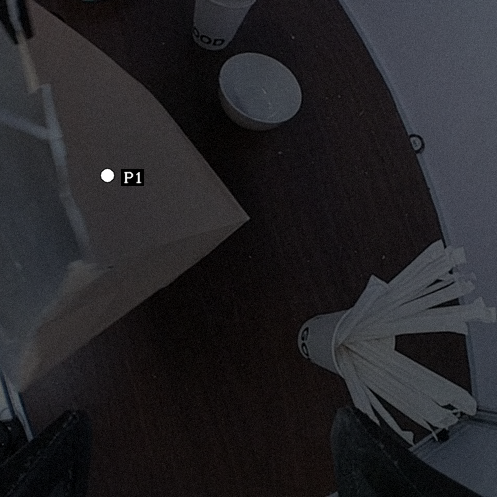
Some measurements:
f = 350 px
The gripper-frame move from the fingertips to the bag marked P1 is 53 mm left, 50 mm up and 113 mm forward.
